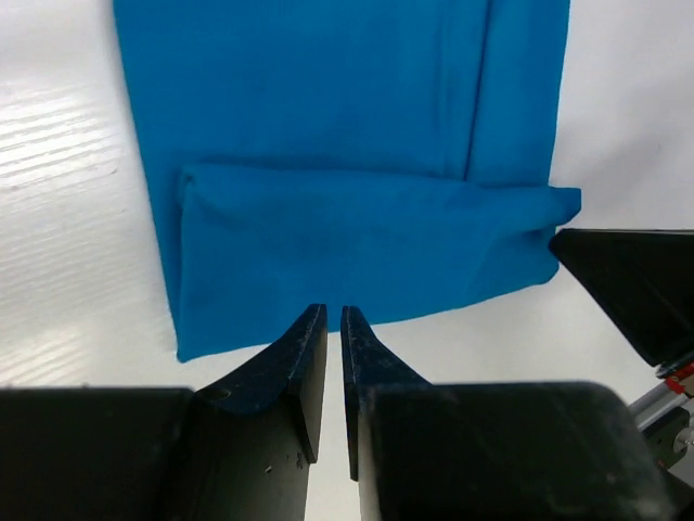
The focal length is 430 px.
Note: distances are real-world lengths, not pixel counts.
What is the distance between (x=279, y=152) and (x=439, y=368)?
0.585 feet

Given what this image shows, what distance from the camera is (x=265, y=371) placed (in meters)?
0.087

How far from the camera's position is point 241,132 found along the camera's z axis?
0.623 ft

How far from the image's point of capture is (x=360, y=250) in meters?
0.220

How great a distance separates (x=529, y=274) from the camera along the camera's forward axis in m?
0.280

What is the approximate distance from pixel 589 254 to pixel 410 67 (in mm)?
135

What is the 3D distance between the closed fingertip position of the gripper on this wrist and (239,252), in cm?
6.7

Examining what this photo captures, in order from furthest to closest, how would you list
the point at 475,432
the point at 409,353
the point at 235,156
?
the point at 409,353 > the point at 235,156 > the point at 475,432

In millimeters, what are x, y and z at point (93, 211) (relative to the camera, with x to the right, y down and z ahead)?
(-109, -24, 179)

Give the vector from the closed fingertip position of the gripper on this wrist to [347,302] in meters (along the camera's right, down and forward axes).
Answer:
(0.004, 0.003, 0.078)

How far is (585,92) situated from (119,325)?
0.307 meters

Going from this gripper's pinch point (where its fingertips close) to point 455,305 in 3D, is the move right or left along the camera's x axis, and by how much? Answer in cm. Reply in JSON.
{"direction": "right", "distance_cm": 7.1}

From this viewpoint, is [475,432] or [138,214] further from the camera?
[138,214]

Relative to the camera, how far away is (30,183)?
167 mm

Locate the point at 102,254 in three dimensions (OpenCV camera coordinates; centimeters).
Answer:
(-10.9, -0.5, 18.5)

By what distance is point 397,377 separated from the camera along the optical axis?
8.3cm

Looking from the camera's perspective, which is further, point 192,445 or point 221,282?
point 221,282

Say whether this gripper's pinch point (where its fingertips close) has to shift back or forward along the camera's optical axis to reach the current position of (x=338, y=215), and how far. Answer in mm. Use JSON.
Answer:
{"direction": "forward", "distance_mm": 57}

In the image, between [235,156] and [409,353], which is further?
[409,353]

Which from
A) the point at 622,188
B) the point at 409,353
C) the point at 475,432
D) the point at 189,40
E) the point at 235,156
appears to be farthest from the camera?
the point at 622,188

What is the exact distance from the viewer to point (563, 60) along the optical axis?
25.5 centimetres

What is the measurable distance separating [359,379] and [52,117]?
0.164 meters

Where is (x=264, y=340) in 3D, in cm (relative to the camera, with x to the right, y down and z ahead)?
(-4.4, 3.7, 21.6)

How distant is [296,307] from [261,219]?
0.163ft

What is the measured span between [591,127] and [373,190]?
0.588ft

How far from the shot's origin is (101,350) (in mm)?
196

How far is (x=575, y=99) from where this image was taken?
0.894ft
